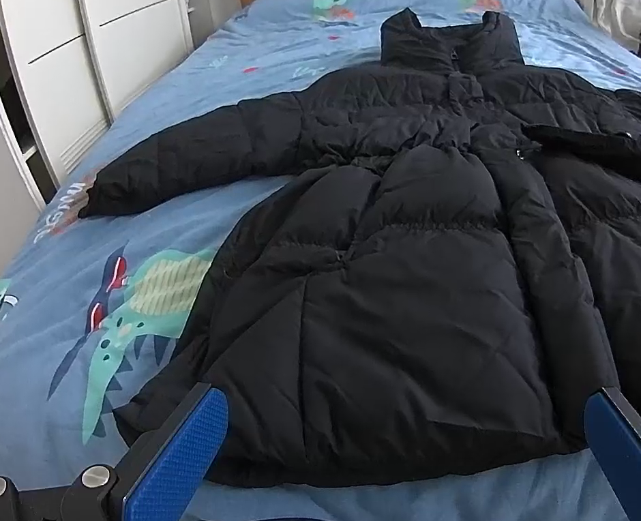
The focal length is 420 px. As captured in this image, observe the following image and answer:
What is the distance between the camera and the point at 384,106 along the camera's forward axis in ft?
1.971

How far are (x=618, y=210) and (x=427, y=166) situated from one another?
0.190 meters

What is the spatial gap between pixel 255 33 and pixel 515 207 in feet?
4.372

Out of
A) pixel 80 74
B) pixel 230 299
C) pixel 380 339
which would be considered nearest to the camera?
pixel 380 339

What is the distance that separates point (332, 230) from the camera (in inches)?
14.19

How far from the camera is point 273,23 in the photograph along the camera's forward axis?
4.630 ft

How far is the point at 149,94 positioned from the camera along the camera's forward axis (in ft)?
3.302

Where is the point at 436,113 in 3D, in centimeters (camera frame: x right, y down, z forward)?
(15.4, -20.4, 53.6)

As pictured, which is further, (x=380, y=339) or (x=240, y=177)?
(x=240, y=177)

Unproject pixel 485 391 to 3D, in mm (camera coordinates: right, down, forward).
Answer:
(96, 79, 227)

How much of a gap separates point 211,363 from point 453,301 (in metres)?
0.181

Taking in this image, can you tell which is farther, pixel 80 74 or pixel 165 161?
pixel 80 74

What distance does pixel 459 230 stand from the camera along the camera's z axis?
326mm

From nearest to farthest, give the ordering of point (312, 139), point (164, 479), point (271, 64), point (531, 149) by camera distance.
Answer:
point (164, 479) < point (531, 149) < point (312, 139) < point (271, 64)

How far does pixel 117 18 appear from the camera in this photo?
1228mm

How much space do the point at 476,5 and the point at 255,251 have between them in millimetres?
1447

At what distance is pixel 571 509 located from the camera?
8.94 inches

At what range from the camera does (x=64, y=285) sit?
0.481 metres

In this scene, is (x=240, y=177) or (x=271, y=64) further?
(x=271, y=64)

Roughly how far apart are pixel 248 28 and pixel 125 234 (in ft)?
3.955

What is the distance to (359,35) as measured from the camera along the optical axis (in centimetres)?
111.1

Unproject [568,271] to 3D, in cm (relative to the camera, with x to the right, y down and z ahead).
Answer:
(18.1, 0.8, 26.9)

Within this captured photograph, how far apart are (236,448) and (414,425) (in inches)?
4.29
